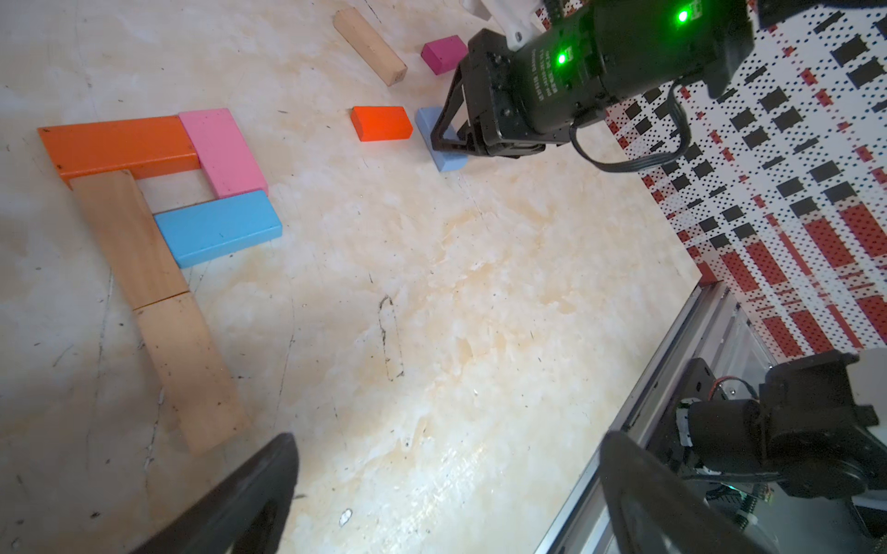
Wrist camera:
I wonder which is closer to the gripper fingertips, the sky-blue brick at pixel [217, 228] or the long orange painted brick at pixel [119, 144]. Answer: The sky-blue brick is the closer one.
Still short of the light pink brick at pixel [224, 151] after the jaws advance 20 centimetres straight ahead? (Y/N) Answer: N
Move the jaws to point at the light pink brick at pixel [224, 151]: how far each way in cm? Answer: About 14.5 centimetres left and 6.4 centimetres up.
